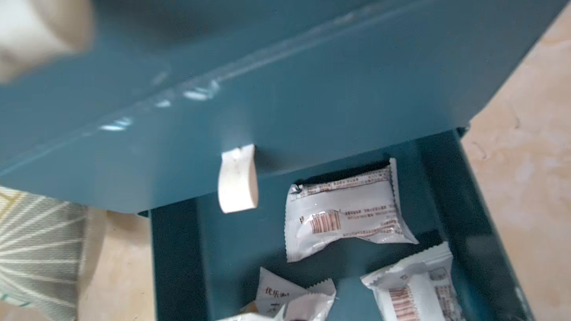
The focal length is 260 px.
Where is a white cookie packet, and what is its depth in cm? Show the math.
Location: (350, 207)
Edges: (285, 218), (399, 201)
Size in the image = √((399 − 285)² + (218 − 201)²) = 115 px
Physical size ≈ 7.8 cm
Depth = focal length × physical size / size in the image = 260 × 7.8 / 115 = 17.6 cm
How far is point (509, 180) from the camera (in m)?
0.169
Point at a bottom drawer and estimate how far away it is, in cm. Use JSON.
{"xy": [212, 248], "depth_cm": 22.7}
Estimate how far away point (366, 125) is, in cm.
10.3
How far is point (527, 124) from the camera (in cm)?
17.3
